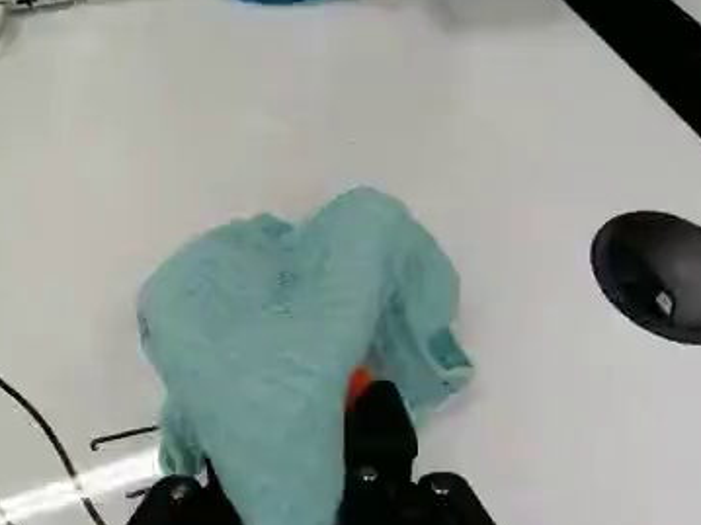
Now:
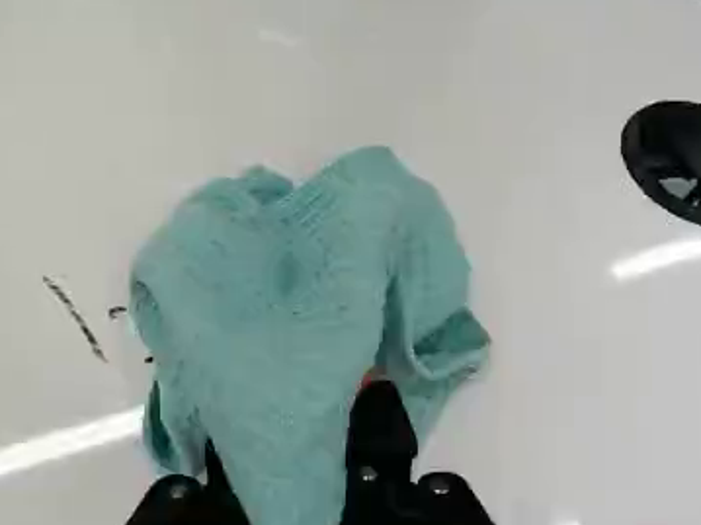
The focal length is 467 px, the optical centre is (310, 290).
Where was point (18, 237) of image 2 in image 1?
[4, 363]
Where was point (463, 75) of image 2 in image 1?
[439, 188]
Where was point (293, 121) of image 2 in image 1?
hidden
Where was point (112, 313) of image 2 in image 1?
[95, 445]
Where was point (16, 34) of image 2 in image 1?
[10, 150]
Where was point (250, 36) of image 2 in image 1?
[236, 151]
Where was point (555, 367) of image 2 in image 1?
[535, 497]
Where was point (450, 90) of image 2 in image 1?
[426, 204]
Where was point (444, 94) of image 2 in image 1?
[421, 208]
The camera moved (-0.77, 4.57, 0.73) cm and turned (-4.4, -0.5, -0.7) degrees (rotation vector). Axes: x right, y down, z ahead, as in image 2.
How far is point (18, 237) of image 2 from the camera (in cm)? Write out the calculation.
Same point in image 1: (4, 363)
Lens distortion: small
Corrected for the turn = (4, 363) rotated by (4.4, 0.5, 0.7) degrees = (12, 323)
Parallax in y = 323 - 237 = 86 px
Pixels from centre = 323 - 290 = 33 px
Depth = (focal length × move down - pixels from centre × move ahead) / parallax = (467 × 4.57 - 33 × 0.73) / 86 = (2134.19 - 24.09) / 86 = 2110.1 / 86 = 24.5 cm
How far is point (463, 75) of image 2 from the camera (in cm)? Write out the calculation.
Same point in image 1: (439, 188)
Lens distortion: small
Corrected for the turn = (439, 188) rotated by (4.4, 0.5, 0.7) degrees = (448, 151)
Parallax in y = 151 - 75 = 76 px
Pixels from centre = 151 - 290 = -139 px
Depth = (focal length × move down - pixels from centre × move ahead) / parallax = (467 × 4.57 - (-139) × 0.73) / 76 = (2134.19 - (-101.47)) / 76 = 2235.66 / 76 = 29.4 cm
